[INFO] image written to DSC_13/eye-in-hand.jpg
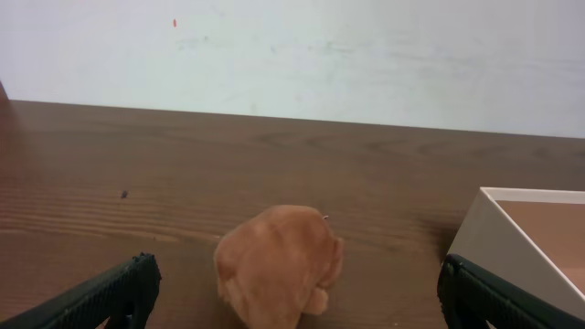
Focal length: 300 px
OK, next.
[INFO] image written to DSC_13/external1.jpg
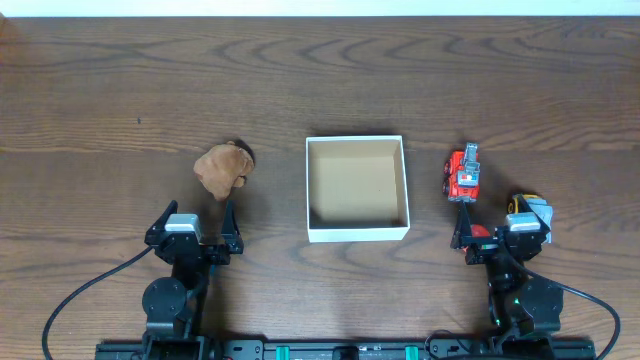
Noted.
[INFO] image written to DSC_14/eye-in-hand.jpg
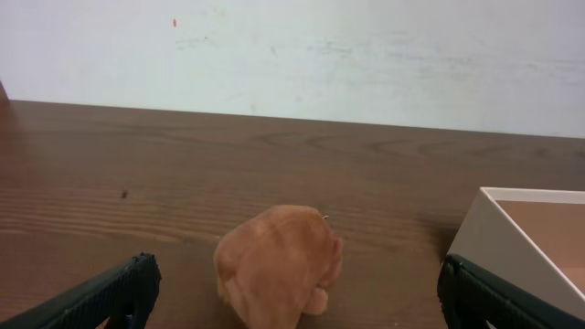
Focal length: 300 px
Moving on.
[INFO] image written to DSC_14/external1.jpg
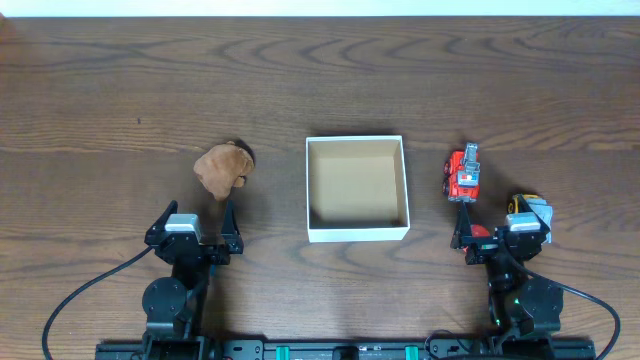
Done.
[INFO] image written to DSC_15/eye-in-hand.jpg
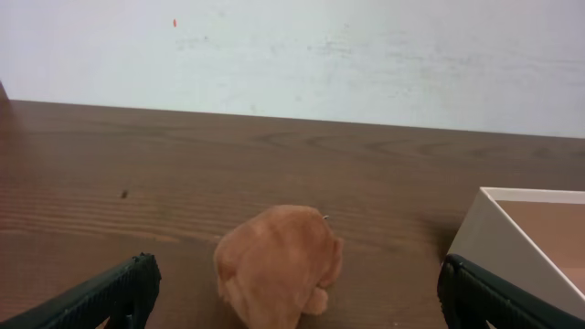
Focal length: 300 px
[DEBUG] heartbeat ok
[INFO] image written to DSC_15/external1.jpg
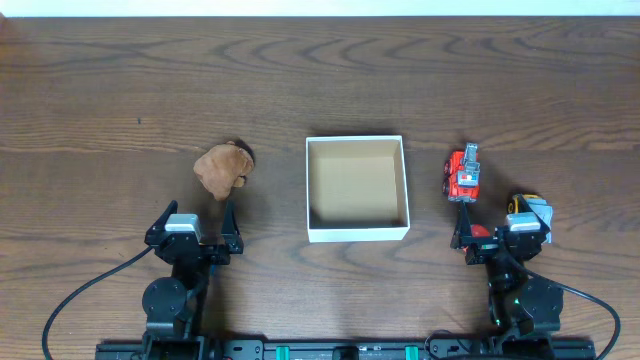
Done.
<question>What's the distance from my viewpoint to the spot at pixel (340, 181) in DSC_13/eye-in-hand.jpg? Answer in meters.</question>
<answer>0.431m.</answer>
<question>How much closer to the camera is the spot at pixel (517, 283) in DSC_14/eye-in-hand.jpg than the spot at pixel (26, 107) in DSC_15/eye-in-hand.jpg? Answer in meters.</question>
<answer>0.354m.</answer>
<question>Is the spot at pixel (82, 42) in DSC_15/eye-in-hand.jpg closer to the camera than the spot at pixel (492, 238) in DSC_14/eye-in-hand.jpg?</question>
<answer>No.</answer>
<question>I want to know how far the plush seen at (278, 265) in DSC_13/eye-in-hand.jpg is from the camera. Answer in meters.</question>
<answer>0.212m.</answer>
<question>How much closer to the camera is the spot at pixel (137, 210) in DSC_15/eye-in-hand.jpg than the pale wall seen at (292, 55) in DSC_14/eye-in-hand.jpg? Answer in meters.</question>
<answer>0.185m.</answer>
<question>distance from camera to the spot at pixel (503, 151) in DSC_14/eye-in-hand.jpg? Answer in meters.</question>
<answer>0.556m.</answer>
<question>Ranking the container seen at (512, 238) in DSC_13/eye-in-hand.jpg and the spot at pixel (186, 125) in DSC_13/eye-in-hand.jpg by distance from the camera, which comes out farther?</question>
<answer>The spot at pixel (186, 125) in DSC_13/eye-in-hand.jpg.</answer>
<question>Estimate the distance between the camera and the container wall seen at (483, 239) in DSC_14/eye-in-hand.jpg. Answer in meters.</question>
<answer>0.253m.</answer>
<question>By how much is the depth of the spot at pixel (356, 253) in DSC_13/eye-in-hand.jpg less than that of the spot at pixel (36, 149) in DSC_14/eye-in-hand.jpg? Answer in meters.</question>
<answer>0.127m.</answer>
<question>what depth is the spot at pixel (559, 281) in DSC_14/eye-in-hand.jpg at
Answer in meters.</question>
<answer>0.183m.</answer>
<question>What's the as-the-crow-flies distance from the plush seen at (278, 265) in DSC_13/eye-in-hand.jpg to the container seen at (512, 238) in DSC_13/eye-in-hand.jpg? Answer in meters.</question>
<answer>0.176m.</answer>
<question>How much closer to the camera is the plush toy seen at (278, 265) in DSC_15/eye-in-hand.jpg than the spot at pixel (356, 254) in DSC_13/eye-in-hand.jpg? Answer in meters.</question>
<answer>0.107m.</answer>
